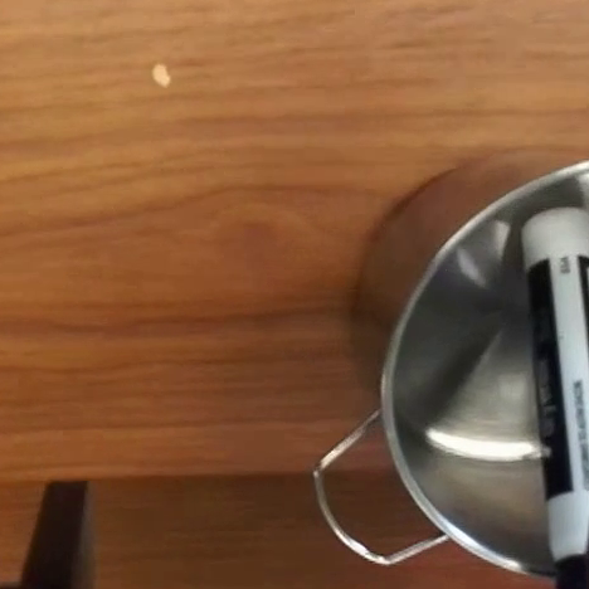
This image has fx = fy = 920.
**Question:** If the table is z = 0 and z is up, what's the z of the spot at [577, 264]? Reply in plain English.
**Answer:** Relative to the table, the height of the spot at [577, 264] is 31mm.

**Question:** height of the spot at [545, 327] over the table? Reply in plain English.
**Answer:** Measured up from the table, the spot at [545, 327] is at 39mm.

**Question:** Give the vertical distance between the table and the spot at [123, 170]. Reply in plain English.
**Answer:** Measured up from the table, the spot at [123, 170] is at 0mm.

